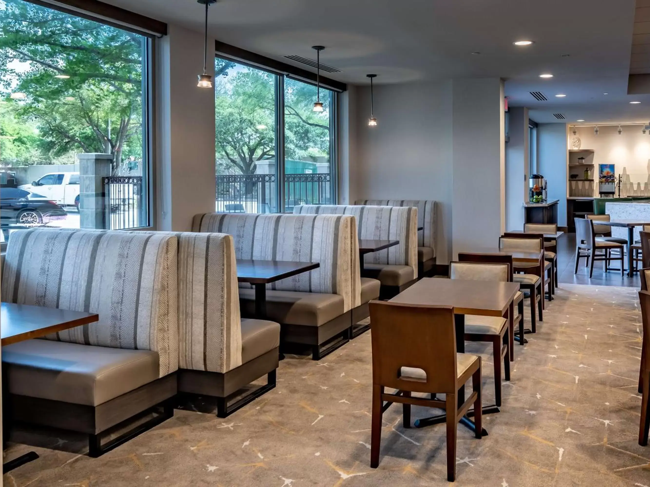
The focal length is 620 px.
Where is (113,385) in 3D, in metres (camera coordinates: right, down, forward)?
(-1.07, 0.71, 3.10)

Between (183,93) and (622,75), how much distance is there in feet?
20.5

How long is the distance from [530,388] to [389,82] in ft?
19.8

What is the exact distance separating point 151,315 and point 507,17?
13.6 ft

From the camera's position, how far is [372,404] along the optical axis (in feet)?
11.1

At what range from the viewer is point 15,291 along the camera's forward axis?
3.84 m

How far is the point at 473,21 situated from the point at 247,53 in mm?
2541

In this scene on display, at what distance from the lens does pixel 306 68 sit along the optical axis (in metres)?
7.99

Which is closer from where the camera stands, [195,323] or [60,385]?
[60,385]

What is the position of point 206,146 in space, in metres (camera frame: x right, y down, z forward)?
(-1.20, -0.98, 6.19)

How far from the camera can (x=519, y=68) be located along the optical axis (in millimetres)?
7991

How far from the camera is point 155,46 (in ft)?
18.6

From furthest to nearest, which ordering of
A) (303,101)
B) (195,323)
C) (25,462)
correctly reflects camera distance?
(303,101)
(195,323)
(25,462)

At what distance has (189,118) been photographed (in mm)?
5929

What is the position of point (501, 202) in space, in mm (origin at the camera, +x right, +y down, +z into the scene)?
(2488, -571, 8698)

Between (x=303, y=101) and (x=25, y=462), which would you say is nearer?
(x=25, y=462)

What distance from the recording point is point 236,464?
3.02m

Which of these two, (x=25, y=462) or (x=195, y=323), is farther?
(x=195, y=323)

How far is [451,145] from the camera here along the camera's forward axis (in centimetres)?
908

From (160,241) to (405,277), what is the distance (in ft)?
12.7

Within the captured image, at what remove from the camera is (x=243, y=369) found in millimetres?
3811

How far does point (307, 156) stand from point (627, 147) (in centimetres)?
1168

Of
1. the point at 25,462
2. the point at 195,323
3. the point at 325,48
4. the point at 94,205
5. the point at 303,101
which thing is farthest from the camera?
the point at 303,101
